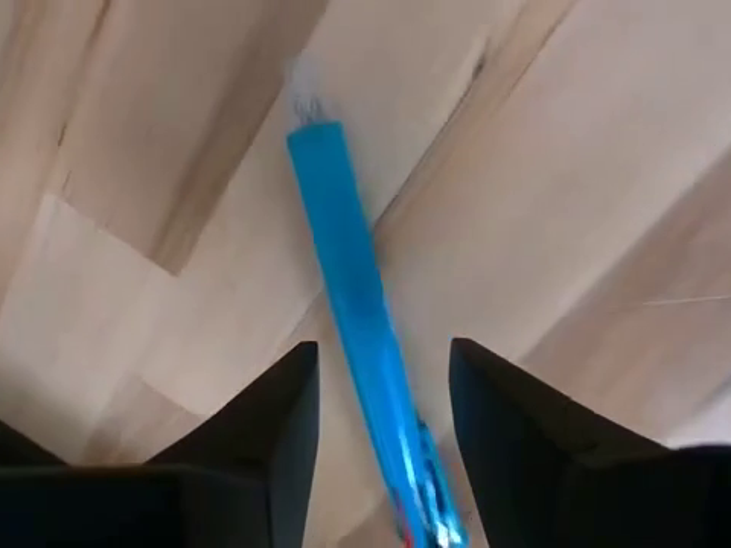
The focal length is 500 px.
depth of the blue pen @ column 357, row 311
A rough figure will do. 120 mm
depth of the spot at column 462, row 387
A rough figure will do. 92 mm
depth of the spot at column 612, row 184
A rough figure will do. 114 mm
